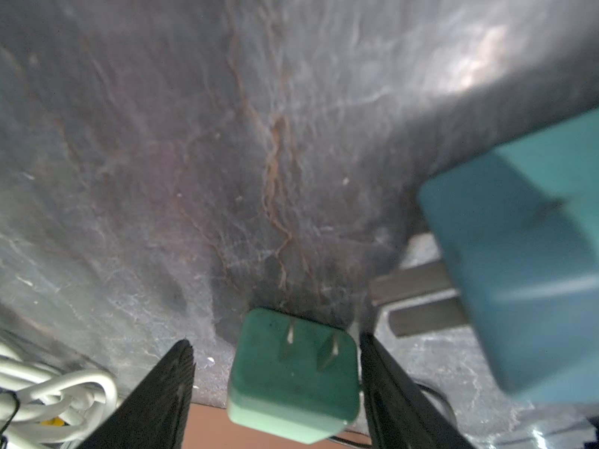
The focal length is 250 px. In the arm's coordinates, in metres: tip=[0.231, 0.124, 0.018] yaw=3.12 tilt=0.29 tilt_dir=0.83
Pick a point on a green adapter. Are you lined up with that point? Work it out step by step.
Green adapter: at (293, 373)
Going straight down, the gripper lands at: (276, 360)
Error right in the image ~ 0.007 m
Error up in the image ~ 0.010 m (as if seen from straight overhead; perspective puts the point's pixel below the landing spot)
Image right, in the arm's axes = (cos(yaw), sin(yaw)) = (cos(3.12), sin(3.12)) = (-1.000, 0.022)
Image up, in the arm's axes = (-sin(yaw), cos(yaw)) = (-0.022, -1.000)
Move = error right * image right + error up * image up = 0.007 * (-1.000, 0.022) + 0.010 * (-0.022, -1.000) = (-0.007, -0.010) m
Target = tip + move = (0.231, 0.124) + (-0.007, -0.010) = (0.224, 0.114) m
Length of the move = sqrt((-0.007)**2 + (-0.010)**2) = 0.012 m
Lined up (within 0.02 m)? 0.012 < 0.02, so yes
